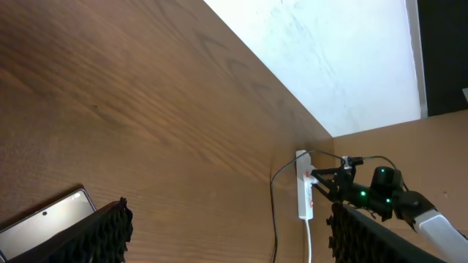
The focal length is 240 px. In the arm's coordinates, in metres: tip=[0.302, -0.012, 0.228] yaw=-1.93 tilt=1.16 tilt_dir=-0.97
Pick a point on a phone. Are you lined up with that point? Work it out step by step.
Phone: at (25, 234)
Going straight down, the gripper lands at: (40, 222)
Offset right in the picture ≈ -0.008 m
Offset up in the picture ≈ -0.010 m
Picture right, in the arm's axes = (cos(yaw), sin(yaw)) = (cos(-1.93), sin(-1.93)) = (-0.352, -0.936)
Picture up, in the arm's axes = (-sin(yaw), cos(yaw)) = (0.936, -0.352)
Move = offset right × picture right + offset up × picture up = -0.008 × (-0.352, -0.936) + (-0.010) × (0.936, -0.352) = (-0.007, 0.011) m
New position = tip + move = (0.302, -0.012) + (-0.007, 0.011) = (0.295, -0.001) m
Distance to move = √((-0.007)² + 0.011²) = 0.013 m
Lined up (within 0.02 m)? 0.013 < 0.02, so yes
